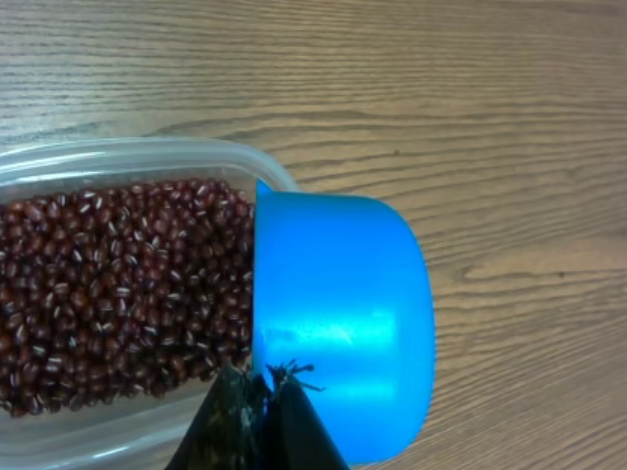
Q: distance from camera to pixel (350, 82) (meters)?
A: 0.316
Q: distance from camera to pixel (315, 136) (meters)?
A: 0.304
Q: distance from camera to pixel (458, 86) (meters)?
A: 0.365
